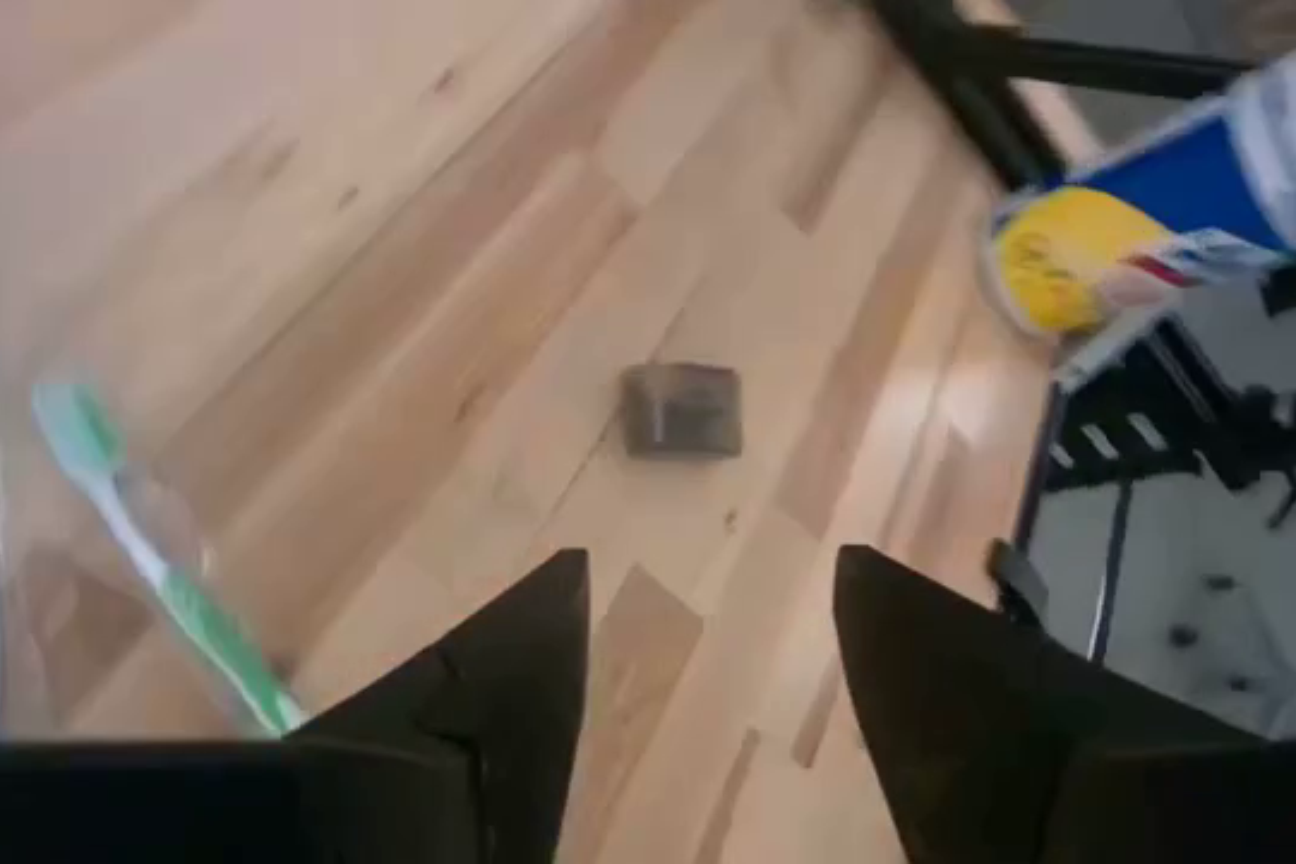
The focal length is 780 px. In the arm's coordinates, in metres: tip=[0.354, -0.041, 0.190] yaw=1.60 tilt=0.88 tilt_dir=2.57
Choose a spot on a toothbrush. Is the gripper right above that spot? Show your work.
Toothbrush: pixel (82, 435)
Where the gripper would land: (354, 657)
Error right in the picture ≈ -0.089 m
Error up in the picture ≈ 0.062 m
Picture right, in the arm's axes = (cos(yaw), sin(yaw)) = (cos(1.60), sin(1.60)) = (-0.029, 1.000)
Picture up, in the arm's axes = (-sin(yaw), cos(yaw)) = (-1.000, -0.029)
Move = error right * picture right + error up * picture up = -0.089 * (-0.029, 1.000) + 0.062 * (-1.000, -0.029) = (-0.059, -0.091) m
Goal = tip + move = (0.354, -0.041) + (-0.059, -0.091) = (0.295, -0.132) m
Length of the move = sqrt((-0.059)^2 + (-0.091)^2) = 0.108 m
Lined up (within 0.02 m)? 0.108 >= 0.02, so no
